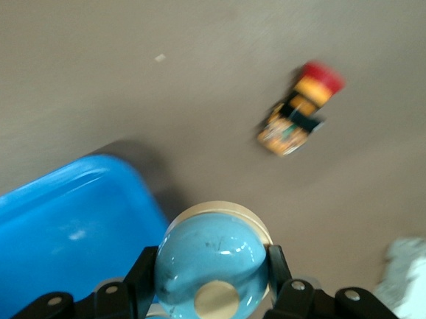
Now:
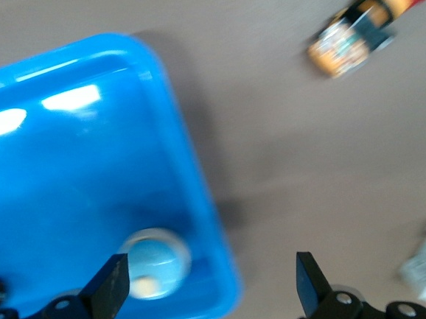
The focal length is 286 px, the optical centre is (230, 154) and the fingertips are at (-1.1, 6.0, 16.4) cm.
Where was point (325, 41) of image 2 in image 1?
[271, 132]
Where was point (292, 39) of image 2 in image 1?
[242, 128]
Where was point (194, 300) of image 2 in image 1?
out of view
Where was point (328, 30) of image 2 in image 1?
[271, 122]
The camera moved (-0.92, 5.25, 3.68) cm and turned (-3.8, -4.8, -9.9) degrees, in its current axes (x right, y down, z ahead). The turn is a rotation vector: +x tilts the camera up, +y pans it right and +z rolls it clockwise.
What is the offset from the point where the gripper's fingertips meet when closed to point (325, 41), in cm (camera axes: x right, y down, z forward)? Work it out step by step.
In image 1: (271, 132)
Lens distortion: small
With the camera's turn undone = (271, 132) rotated by (3.8, 4.8, 9.9) degrees = (301, 122)
Parallax in y = 122 - 41 = 81 px
Pixels from centre = 122 - 154 = -32 px
Depth = (focal length * move down - pixels from centre * move ahead) / parallax = (286 * 5.25 - (-32) * 3.68) / 81 = (1501.5 - (-117.76)) / 81 = 1619.26 / 81 = 20.0 cm
Right of the camera = (x - centre x) * depth / focal length = (325 - 230) * 20.0 / 286 = 6.6 cm
Down from the camera = (y - centre y) * depth / focal length = (41 - 154) * 20.0 / 286 = -7.9 cm
From the fingertips = (right, down, depth) - fingertips = (6.6, -7.9, 20.0) - (-1.1, 6.0, 16.4) = (7.7, -13.9, 3.6) cm
Is that point where the fingertips would close? no
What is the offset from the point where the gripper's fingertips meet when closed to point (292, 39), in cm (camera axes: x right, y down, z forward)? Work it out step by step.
In image 1: (242, 128)
Lens distortion: small
With the camera's turn undone = (242, 128) rotated by (3.8, 4.8, 9.9) degrees = (272, 113)
Parallax in y = 113 - 39 = 74 px
Pixels from centre = 113 - 154 = -41 px
Depth = (focal length * move down - pixels from centre * move ahead) / parallax = (286 * 5.25 - (-41) * 3.68) / 74 = (1501.5 - (-150.88)) / 74 = 1652.38 / 74 = 22.3 cm
Right of the camera = (x - centre x) * depth / focal length = (292 - 230) * 22.3 / 286 = 4.8 cm
Down from the camera = (y - centre y) * depth / focal length = (39 - 154) * 22.3 / 286 = -9.0 cm
From the fingertips = (right, down, depth) - fingertips = (4.8, -9.0, 22.3) - (-1.1, 6.0, 16.4) = (5.9, -15.0, 5.9) cm
Is that point where the fingertips would close? no
